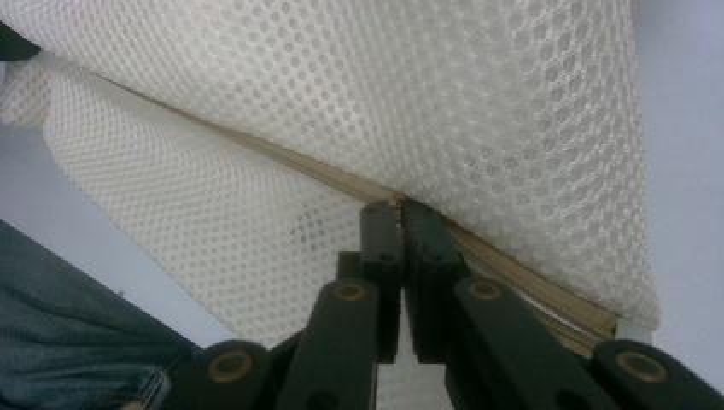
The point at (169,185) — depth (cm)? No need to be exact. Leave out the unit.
16

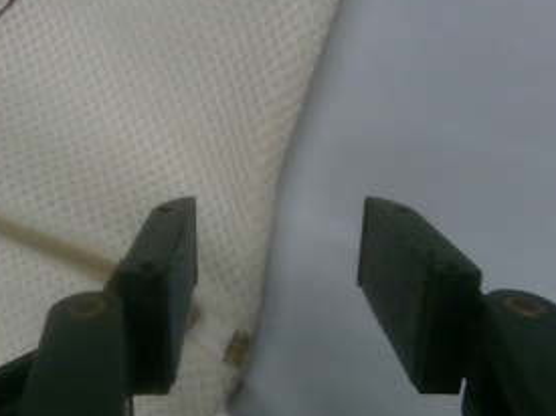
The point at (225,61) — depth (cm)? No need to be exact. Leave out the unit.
14

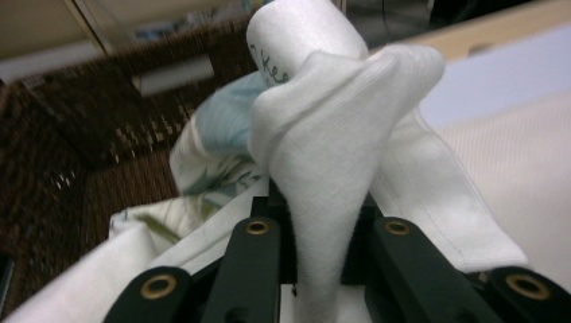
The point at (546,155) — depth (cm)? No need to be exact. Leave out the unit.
27

